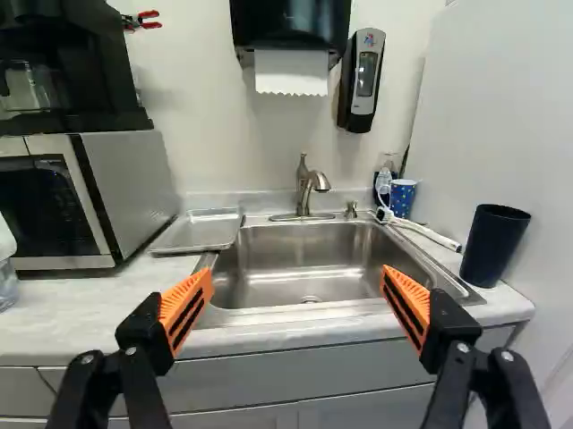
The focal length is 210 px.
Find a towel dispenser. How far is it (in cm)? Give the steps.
Pixel: (277, 24)
Edge pixels: (233, 33), (347, 33)
Size in the image = 347 - 233 = 114 px
Physical size ≈ 28.7 cm
Depth = focal length × physical size / size in the image = 210 × 28.7 / 114 = 52.9 cm
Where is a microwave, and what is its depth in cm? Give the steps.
Pixel: (86, 197)
Edge pixels: (86, 133), (92, 267)
Size in the image = √((92 - 86)² + (267 - 133)²) = 134 px
Physical size ≈ 29.1 cm
Depth = focal length × physical size / size in the image = 210 × 29.1 / 134 = 45.6 cm
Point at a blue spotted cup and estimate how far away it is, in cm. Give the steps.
Pixel: (403, 191)
Edge pixels: (390, 196), (412, 200)
Size in the image = √((412 - 390)² + (200 - 196)²) = 22 px
Physical size ≈ 7.7 cm
Depth = focal length × physical size / size in the image = 210 × 7.7 / 22 = 73.5 cm
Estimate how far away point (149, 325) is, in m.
0.109
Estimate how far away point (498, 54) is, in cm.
46.5
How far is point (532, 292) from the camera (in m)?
0.418
